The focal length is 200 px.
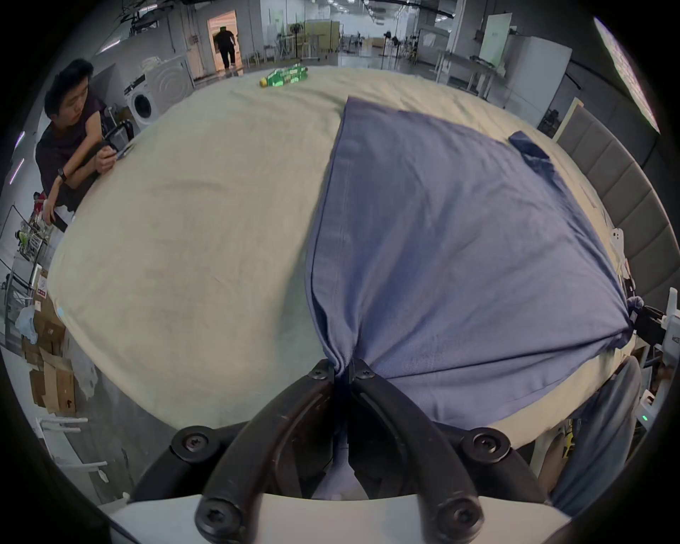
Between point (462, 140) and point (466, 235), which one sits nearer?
point (466, 235)

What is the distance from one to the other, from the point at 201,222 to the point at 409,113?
360mm

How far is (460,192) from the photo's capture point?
0.681 ft

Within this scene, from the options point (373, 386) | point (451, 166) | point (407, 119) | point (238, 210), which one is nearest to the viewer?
point (373, 386)

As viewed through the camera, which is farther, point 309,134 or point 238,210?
point 309,134

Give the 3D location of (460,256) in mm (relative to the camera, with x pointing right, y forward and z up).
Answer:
(124, 185, 17)

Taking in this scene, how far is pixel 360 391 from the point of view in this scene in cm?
7.6

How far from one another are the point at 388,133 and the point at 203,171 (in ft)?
0.83

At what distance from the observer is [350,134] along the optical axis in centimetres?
23.2

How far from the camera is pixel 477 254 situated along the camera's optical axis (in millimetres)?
190

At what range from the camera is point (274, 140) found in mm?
225

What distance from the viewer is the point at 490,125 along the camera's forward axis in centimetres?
33.8

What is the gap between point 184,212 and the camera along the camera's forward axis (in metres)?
0.17

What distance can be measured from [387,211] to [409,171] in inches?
2.77

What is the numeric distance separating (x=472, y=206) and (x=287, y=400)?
0.26m

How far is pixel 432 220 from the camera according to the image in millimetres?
191

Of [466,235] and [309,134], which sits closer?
[466,235]

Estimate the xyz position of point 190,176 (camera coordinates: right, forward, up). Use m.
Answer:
(-0.194, 0.195, 0.124)

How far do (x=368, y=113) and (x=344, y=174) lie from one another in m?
0.17

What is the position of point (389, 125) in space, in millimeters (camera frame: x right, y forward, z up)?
(75, 246, 222)

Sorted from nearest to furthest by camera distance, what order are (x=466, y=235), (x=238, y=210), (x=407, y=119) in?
(x=238, y=210) < (x=466, y=235) < (x=407, y=119)

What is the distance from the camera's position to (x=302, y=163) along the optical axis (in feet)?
0.67

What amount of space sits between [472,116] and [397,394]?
626 millimetres
